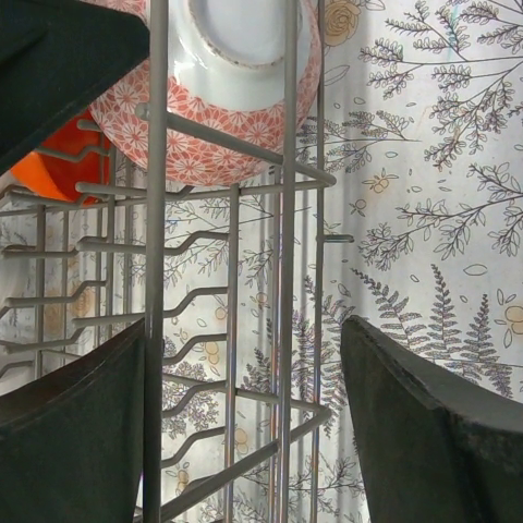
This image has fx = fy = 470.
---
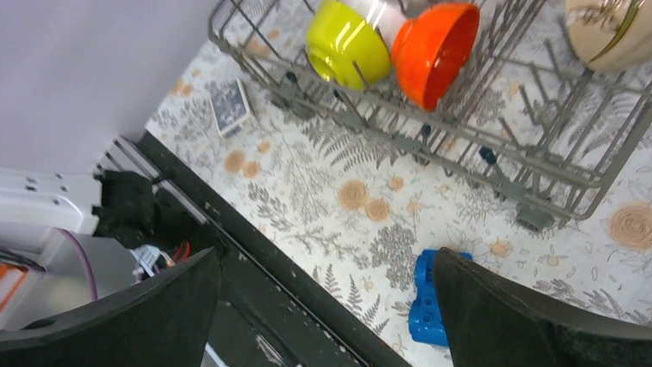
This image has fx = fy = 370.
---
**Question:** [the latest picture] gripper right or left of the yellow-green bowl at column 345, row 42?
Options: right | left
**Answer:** left

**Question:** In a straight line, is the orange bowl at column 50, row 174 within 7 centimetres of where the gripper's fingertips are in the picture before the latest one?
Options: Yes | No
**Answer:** No

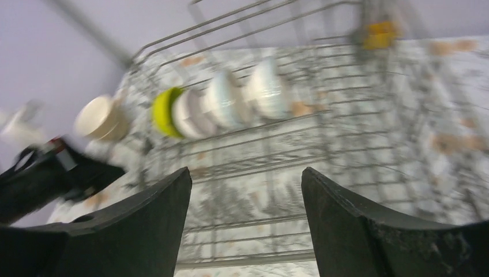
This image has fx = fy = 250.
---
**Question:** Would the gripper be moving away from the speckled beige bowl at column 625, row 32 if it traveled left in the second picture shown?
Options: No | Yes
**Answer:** Yes

